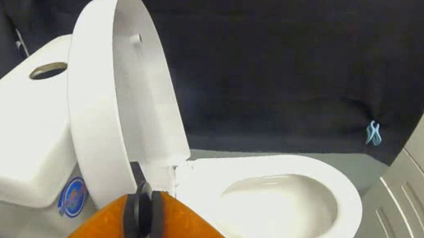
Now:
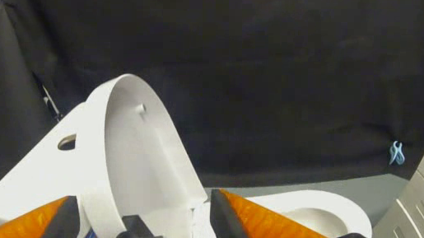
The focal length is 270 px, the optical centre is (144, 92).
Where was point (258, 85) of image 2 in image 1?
[242, 44]
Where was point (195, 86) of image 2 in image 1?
[176, 39]
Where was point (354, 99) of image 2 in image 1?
[337, 72]
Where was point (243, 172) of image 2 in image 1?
[216, 134]
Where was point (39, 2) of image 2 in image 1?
out of view
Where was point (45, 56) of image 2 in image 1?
[20, 1]
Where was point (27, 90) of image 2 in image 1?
out of view
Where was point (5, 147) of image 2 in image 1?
out of view
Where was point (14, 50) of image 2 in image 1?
out of view
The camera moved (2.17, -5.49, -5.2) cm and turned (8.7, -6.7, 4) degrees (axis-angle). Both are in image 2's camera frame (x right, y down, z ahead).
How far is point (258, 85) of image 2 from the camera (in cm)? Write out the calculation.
Same point in image 1: (242, 44)
Lens distortion: too large to triangulate
Estimated depth ~ 93.0 cm
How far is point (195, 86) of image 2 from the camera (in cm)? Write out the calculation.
Same point in image 1: (176, 39)
Lens distortion: too large to triangulate
Estimated depth ~ 98.9 cm
